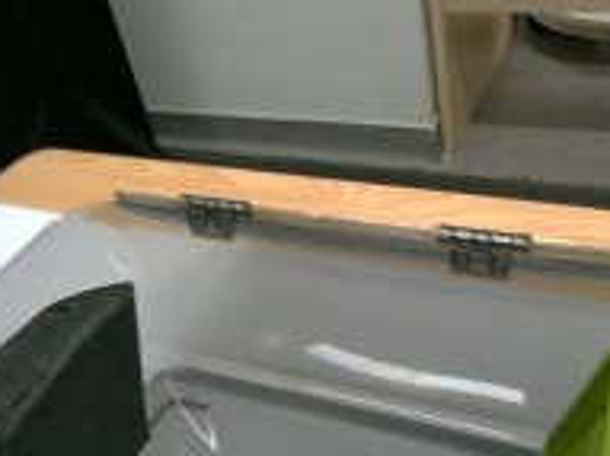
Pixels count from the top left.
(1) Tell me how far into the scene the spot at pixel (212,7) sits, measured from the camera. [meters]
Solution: 1.563
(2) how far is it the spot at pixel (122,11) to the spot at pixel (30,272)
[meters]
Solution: 1.537
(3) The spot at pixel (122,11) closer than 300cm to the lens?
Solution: yes
